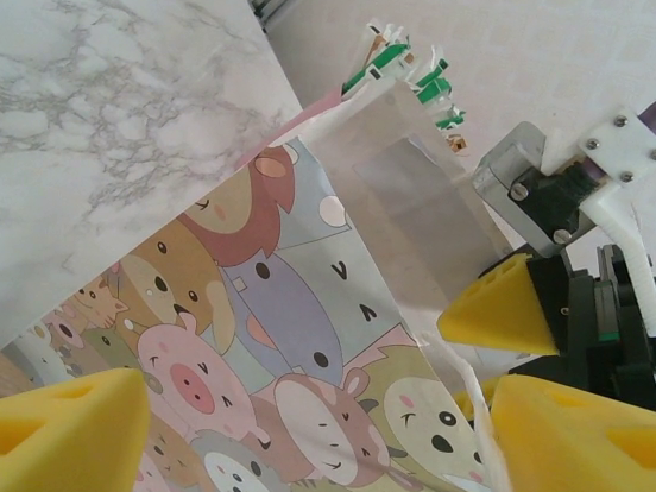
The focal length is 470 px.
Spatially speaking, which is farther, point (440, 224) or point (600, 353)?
point (440, 224)

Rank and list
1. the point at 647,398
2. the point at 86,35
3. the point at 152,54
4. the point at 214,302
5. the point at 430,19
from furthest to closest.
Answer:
the point at 430,19 > the point at 152,54 > the point at 86,35 > the point at 214,302 > the point at 647,398

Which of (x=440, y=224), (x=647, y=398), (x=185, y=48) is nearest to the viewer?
(x=647, y=398)

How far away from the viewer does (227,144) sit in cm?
52.8

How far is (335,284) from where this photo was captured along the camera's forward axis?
0.475 feet

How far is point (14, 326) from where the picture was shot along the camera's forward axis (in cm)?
29.8

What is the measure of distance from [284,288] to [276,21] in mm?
708

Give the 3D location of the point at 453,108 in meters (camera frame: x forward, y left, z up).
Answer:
(0.447, -0.119, 0.131)

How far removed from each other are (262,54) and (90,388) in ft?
2.14

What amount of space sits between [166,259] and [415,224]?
13.9 cm

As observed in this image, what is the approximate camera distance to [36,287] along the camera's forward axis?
317 mm

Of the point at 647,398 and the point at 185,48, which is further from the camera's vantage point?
the point at 185,48

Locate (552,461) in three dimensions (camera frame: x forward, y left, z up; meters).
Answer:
(0.073, -0.035, -0.034)

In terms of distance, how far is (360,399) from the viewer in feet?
0.53

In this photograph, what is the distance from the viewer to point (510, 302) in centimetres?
22.1

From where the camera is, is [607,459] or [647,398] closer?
[607,459]

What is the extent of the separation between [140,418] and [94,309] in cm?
13.7

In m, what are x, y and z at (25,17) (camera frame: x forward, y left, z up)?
(0.393, 0.261, 0.197)

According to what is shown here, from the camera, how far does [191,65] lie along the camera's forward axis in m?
0.53

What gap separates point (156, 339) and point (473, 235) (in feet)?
0.55

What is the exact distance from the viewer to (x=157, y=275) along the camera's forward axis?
179 millimetres

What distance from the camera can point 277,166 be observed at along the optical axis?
13.5 centimetres

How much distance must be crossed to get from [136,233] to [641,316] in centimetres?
36.0
